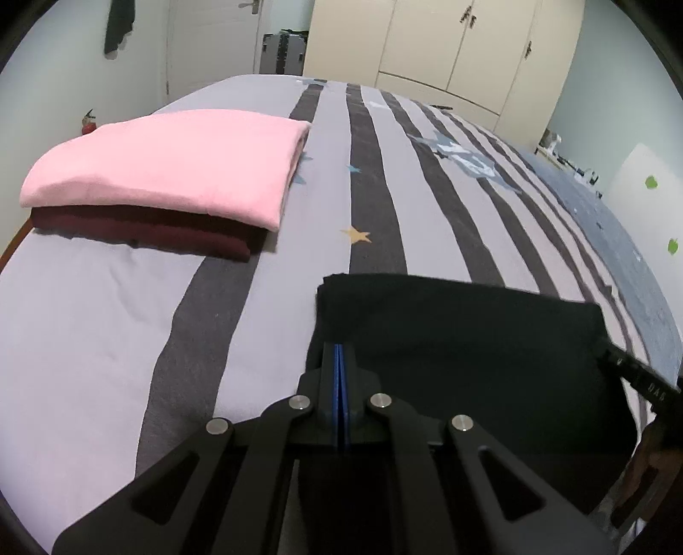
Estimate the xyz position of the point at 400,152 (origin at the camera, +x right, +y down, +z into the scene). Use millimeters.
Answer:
(102, -197, 373)

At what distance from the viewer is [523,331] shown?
6.75 inches

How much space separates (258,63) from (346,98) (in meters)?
1.492

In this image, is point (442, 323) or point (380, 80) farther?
point (380, 80)

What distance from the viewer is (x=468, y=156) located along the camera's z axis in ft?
1.472

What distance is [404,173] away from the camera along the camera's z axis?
32.7 cm

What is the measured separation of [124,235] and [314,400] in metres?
0.215

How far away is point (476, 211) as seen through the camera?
302mm

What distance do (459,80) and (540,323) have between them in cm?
148.5

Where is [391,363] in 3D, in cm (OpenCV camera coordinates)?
(3.4, 5.2, 14.8)

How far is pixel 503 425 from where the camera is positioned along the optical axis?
125 millimetres

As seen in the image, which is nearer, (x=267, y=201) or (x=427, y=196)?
(x=267, y=201)

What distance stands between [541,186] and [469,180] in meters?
0.337

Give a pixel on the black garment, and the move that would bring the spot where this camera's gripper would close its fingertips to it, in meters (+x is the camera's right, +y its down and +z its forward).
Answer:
[461, 342], offset (0.086, 0.010, 0.029)

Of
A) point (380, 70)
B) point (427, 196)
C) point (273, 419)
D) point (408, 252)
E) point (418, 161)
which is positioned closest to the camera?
point (273, 419)

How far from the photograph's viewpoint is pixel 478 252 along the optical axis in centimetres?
24.7

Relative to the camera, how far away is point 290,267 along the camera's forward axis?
0.191 metres

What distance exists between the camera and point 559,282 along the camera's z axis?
0.816 ft
